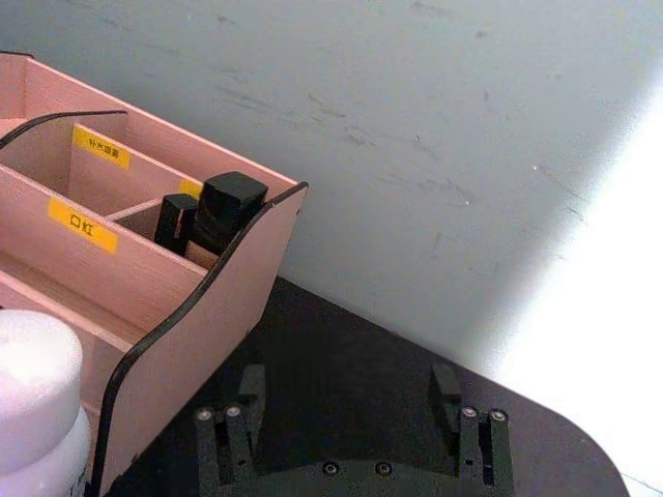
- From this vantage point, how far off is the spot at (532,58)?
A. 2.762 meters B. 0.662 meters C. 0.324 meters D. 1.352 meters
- C
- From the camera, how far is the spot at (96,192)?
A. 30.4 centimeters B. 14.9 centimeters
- A
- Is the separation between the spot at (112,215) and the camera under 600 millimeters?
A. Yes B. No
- A
